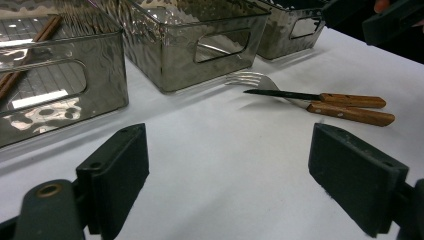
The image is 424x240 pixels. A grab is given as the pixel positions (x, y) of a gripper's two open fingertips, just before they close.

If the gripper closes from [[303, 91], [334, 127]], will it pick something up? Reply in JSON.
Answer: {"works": true}

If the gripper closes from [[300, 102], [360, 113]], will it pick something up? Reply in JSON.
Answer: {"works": false, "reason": "finger_hits_object"}

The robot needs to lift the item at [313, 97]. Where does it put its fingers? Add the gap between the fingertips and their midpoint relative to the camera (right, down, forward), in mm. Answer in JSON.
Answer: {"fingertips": [[320, 90], [343, 130]], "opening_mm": 78, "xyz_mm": [147, -15, 268]}

